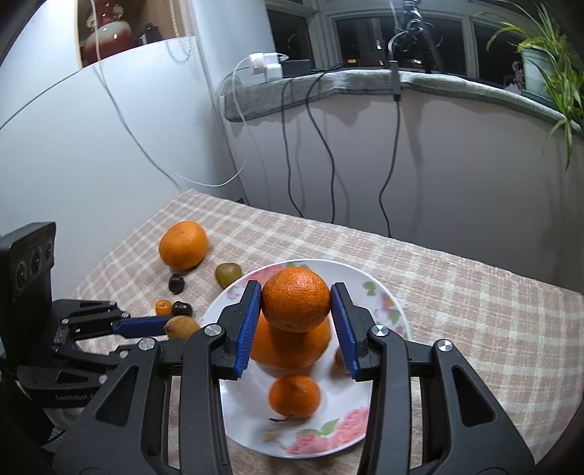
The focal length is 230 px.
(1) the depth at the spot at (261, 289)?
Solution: approximately 124 mm
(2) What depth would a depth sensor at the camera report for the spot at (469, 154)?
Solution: approximately 271 mm
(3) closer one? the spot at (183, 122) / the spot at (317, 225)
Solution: the spot at (317, 225)
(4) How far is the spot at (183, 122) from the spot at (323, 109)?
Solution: approximately 334 mm
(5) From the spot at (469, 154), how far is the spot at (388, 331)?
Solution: approximately 359 mm
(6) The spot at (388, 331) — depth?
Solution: approximately 75 mm
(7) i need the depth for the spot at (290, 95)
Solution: approximately 387 mm
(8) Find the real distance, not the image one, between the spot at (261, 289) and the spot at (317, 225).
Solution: approximately 199 mm
